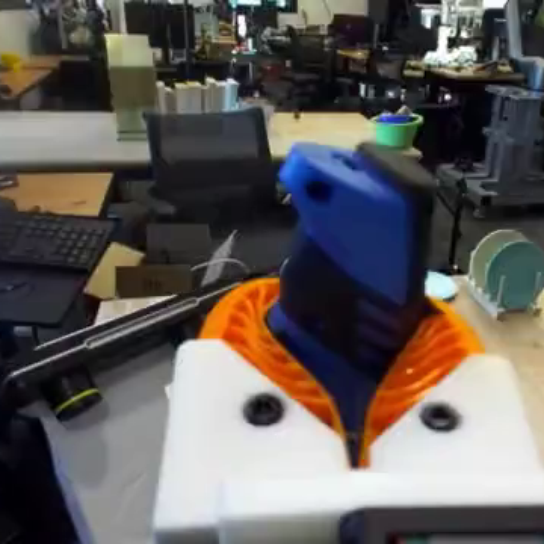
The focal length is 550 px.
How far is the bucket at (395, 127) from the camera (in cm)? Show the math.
Real span ~ 21.0 cm
Edges: (376, 132), (416, 131)
Span in the image = sqrt((416 - 376)**2 + (132 - 131)**2) = 40 px
Distance = focal length * real span / span in the image = 550 * 21.0 / 40 = 288.8 cm
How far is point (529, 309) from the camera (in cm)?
92.3
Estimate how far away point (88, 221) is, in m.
1.053
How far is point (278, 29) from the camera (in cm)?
555.1
